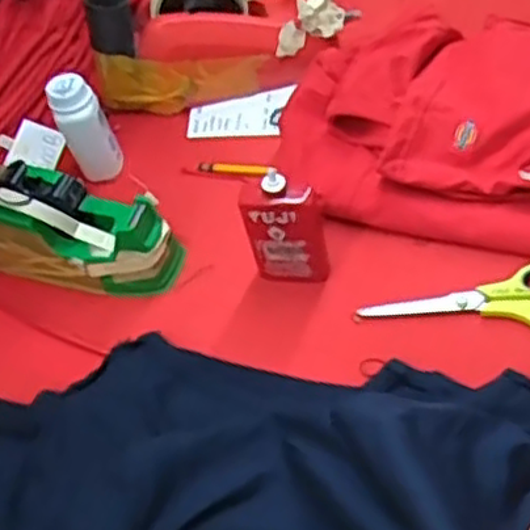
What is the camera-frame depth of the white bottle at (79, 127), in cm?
73.8
